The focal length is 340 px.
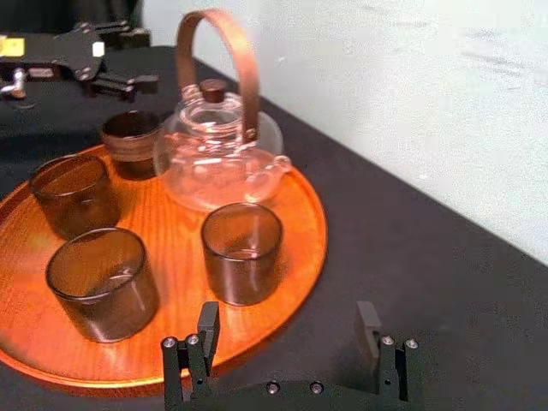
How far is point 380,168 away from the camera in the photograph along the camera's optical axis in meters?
0.45

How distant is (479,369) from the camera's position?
0.826 ft

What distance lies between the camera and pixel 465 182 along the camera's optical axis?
37.2 cm

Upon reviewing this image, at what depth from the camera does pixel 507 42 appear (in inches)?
11.47

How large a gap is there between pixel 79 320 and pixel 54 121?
0.41 m

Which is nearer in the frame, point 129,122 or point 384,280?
point 384,280

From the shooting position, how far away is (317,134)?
51.1 cm

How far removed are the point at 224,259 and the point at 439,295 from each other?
0.20 m

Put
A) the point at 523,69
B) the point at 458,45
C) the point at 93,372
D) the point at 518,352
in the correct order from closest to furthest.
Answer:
1. the point at 93,372
2. the point at 518,352
3. the point at 523,69
4. the point at 458,45

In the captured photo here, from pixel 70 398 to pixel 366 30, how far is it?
0.45 m

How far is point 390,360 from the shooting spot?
146mm

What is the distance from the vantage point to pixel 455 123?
35.5 cm

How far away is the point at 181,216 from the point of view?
36.3 cm

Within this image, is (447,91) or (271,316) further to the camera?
(447,91)

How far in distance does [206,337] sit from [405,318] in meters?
0.19

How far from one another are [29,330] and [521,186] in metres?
0.45

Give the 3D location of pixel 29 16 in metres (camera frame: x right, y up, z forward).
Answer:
(-0.586, 0.462, 0.797)

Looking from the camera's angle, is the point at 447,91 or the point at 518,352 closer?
the point at 518,352

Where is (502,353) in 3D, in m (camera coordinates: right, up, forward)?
(0.177, -0.112, 0.261)

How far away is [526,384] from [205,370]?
0.24 metres

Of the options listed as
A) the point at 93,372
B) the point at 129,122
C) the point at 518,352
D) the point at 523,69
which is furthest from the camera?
the point at 129,122

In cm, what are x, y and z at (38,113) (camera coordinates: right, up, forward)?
(-37.9, 15.5, 53.2)

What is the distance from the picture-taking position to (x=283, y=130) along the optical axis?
517 mm
